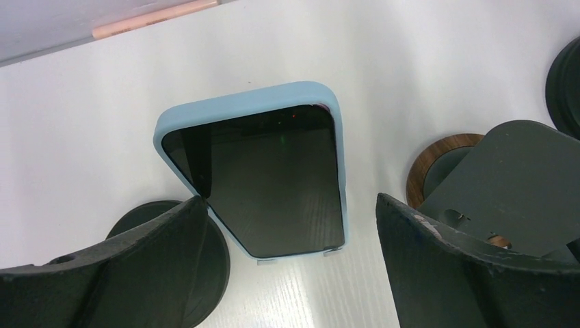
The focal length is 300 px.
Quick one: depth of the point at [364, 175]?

roughly 24.8 centimetres

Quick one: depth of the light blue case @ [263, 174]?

roughly 14.0 centimetres

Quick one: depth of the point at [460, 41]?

roughly 24.9 centimetres

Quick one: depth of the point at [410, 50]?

roughly 25.3 centimetres

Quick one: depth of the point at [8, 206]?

roughly 27.7 centimetres

